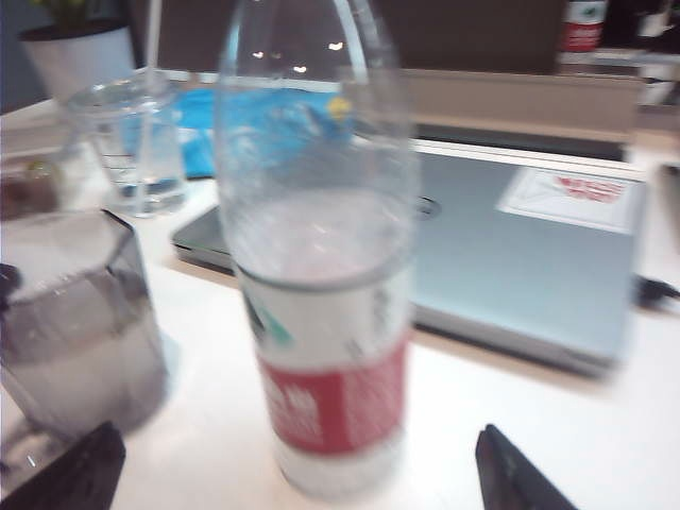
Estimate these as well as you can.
In this photo, of point (279, 420) and point (439, 148), the one closer to the camera is point (279, 420).
In this photo, of point (342, 291) and point (524, 491), the one closer to the camera is point (524, 491).
In this photo, of point (95, 117) and point (585, 238), the one closer to the camera is point (585, 238).
Along the camera's viewing axis, point (649, 296) is 301 millimeters out.
